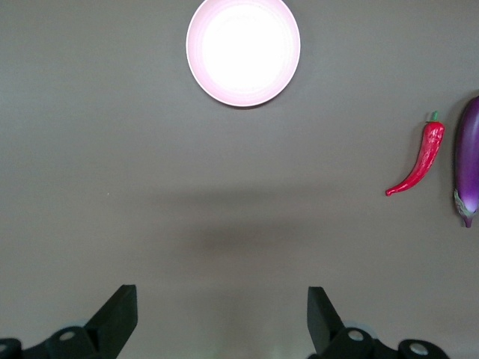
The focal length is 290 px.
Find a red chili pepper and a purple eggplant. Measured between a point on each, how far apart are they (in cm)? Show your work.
Red chili pepper: at (432, 134), depth ~ 52.6 cm
Purple eggplant: at (466, 194), depth ~ 54.5 cm
Difference in the image plane ~ 13.5 cm
Depth difference = 54.5 - 52.6 = 1.9 cm
Total distance = sqrt(difference in the image plane**2 + depth difference**2) = sqrt(13.5**2 + 1.9**2) = 13.6 cm
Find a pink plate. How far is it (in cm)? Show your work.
Pixel: (243, 44)
Opposite edges: (186, 53), (299, 53)
Span in the image = 299 - 186 = 113 px
Actual span ~ 19.6 cm
Distance = focal length * actual span / span in the image = 290 * 19.6 / 113 = 50.3 cm
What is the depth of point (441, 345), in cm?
63.7
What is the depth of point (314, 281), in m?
0.609
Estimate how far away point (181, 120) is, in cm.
54.6
